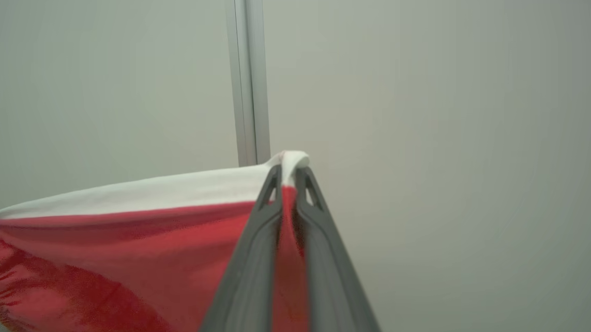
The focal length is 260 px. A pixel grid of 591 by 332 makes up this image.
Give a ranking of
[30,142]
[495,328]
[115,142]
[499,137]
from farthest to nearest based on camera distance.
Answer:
[30,142]
[115,142]
[495,328]
[499,137]

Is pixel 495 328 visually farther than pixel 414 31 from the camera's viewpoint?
Yes

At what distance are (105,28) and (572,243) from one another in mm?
995

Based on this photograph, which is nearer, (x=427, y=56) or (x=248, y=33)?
(x=427, y=56)

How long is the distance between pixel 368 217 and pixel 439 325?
10.32 inches

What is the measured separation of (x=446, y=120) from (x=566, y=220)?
0.851 feet

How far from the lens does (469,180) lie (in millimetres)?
414

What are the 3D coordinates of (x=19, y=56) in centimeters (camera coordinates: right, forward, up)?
(-68.9, 57.6, 27.4)

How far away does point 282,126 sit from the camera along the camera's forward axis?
1.508 feet

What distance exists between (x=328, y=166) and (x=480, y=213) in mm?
267

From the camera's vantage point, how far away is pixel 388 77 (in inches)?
16.28

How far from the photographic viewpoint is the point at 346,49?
0.419m

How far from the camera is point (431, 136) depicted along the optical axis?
412 mm

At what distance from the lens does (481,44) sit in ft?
1.239

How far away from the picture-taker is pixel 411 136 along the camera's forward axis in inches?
16.48

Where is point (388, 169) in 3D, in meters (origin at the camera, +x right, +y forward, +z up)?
(0.160, 0.436, -0.006)

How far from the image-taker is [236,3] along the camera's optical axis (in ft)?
1.607

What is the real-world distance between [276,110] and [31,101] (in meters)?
0.634

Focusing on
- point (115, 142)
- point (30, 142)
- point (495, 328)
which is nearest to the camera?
point (495, 328)

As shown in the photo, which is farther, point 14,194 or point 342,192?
point 14,194

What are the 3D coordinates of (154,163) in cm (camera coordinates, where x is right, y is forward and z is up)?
(-30.4, 53.6, 0.5)

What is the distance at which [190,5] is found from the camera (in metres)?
0.492

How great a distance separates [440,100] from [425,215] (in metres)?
0.196
